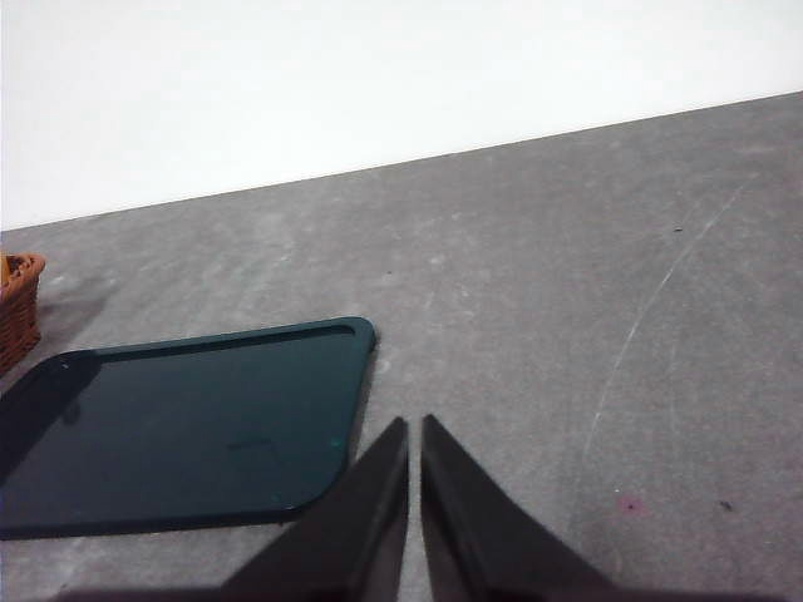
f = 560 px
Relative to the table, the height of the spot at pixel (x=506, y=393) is 0.0 in.
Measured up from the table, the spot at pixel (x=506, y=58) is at 3.8 in.
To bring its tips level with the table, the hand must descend 5.0 in.
